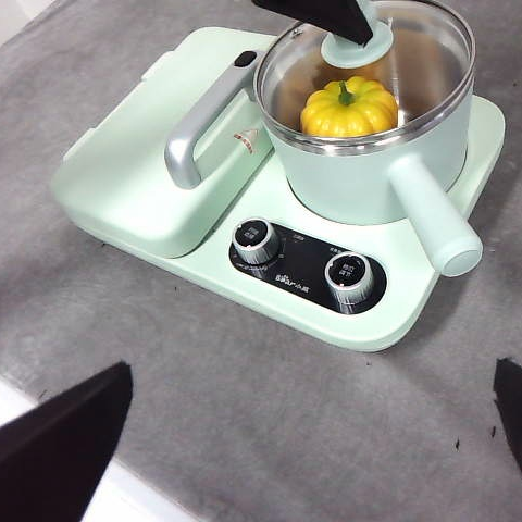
whats the distance gripper tips -> the yellow pumpkin at (352, 108)
(Unit: mm) Roughly is fine. Number only.
=> 305
How much space is there between your fingertips and the lid at (427, 65), in mm? Roughly is fine. Number only.
=> 318
